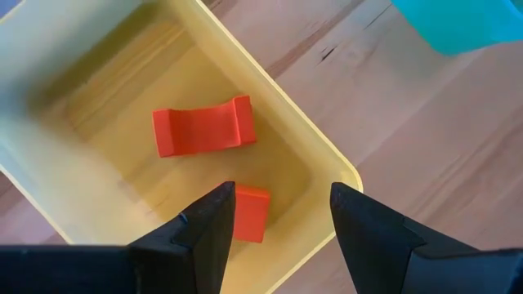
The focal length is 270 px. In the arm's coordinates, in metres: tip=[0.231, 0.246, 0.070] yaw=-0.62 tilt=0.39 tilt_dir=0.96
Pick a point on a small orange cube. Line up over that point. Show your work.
Small orange cube: pixel (251, 212)
Where the gripper would land: (277, 180)
Gap right in the picture ≈ -0.017 m
Gap up in the picture ≈ -0.017 m
Picture right, in the arm's axes = (cos(yaw), sin(yaw)) = (cos(-0.62), sin(-0.62)) = (0.814, -0.581)
Picture up, in the arm's axes = (-sin(yaw), cos(yaw)) = (0.581, 0.814)
Move = gap right * picture right + gap up * picture up = -0.017 * (0.814, -0.581) + (-0.017) * (0.581, 0.814) = (-0.024, -0.004) m
Target = tip + move = (0.231, 0.246) + (-0.024, -0.004) = (0.207, 0.242) m
Length of the move = sqrt((-0.024)^2 + (-0.004)^2) = 0.024 m
Lined up already (within 0.02 m)? 0.024 >= 0.02, so no
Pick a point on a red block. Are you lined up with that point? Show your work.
Red block: pixel (206, 130)
Where the gripper would land: (277, 180)
Gap right in the picture ≈ -0.047 m
Gap up in the picture ≈ 0.034 m
Picture right, in the arm's axes = (cos(yaw), sin(yaw)) = (cos(-0.62), sin(-0.62)) = (0.814, -0.581)
Picture up, in the arm's axes = (-sin(yaw), cos(yaw)) = (0.581, 0.814)
Move = gap right * picture right + gap up * picture up = -0.047 * (0.814, -0.581) + 0.034 * (0.581, 0.814) = (-0.019, 0.055) m
Target = tip + move = (0.231, 0.246) + (-0.019, 0.055) = (0.212, 0.301) m
Length of the move = sqrt((-0.019)^2 + 0.055^2) = 0.058 m
Lined up (within 0.02 m)? 0.058 >= 0.02, so no
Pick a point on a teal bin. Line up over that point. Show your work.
Teal bin: pixel (462, 25)
Where the gripper would land: (277, 180)
Gap right in the picture ≈ 0.112 m
Gap up in the picture ≈ 0.097 m
Picture right, in the arm's axes = (cos(yaw), sin(yaw)) = (cos(-0.62), sin(-0.62)) = (0.814, -0.581)
Picture up, in the arm's axes = (-sin(yaw), cos(yaw)) = (0.581, 0.814)
Move = gap right * picture right + gap up * picture up = 0.112 * (0.814, -0.581) + 0.097 * (0.581, 0.814) = (0.148, 0.014) m
Target = tip + move = (0.231, 0.246) + (0.148, 0.014) = (0.379, 0.260) m
Length of the move = sqrt(0.148^2 + 0.014^2) = 0.149 m
Lined up already (within 0.02 m)? 0.149 >= 0.02, so no
